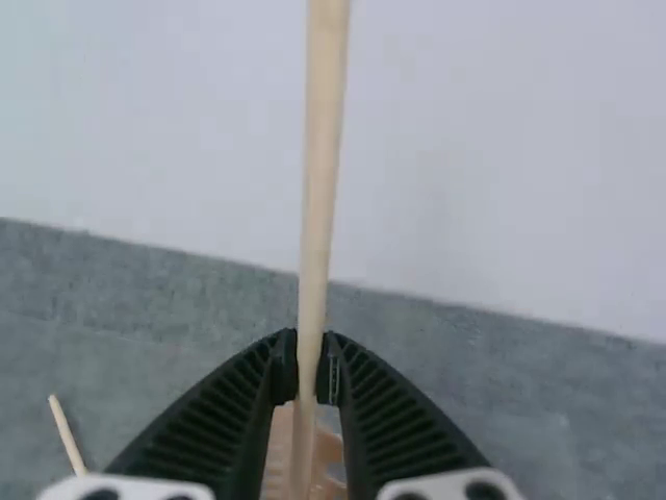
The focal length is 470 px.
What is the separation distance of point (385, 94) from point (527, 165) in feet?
0.405

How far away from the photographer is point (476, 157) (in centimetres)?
36.1

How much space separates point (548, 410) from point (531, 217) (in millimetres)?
159

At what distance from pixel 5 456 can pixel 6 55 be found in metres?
0.276

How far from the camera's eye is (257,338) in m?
0.380

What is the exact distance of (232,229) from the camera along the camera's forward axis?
0.425 m

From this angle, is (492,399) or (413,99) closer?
(413,99)

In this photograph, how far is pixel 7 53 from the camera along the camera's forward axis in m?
0.338

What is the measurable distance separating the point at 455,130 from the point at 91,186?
310mm

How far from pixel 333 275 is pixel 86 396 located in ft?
0.729

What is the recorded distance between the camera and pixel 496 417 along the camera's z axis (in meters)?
0.371

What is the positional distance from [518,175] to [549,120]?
48mm

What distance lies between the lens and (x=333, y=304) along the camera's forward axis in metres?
0.422

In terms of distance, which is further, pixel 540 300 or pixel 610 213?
pixel 540 300

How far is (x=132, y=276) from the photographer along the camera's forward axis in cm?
40.1

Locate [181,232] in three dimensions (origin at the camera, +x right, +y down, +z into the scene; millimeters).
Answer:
(-149, -16, 433)

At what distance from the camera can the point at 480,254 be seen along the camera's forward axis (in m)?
0.424

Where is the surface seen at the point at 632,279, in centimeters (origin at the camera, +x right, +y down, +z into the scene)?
(26.3, 2.6, 42.9)

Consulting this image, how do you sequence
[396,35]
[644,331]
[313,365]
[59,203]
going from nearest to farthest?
1. [313,365]
2. [396,35]
3. [59,203]
4. [644,331]

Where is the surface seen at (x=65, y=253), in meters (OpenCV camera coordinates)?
(-0.238, 0.003, 0.404)

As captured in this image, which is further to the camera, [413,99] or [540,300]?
[540,300]

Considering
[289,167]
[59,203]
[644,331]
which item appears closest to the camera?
[289,167]

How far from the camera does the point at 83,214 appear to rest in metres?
0.430
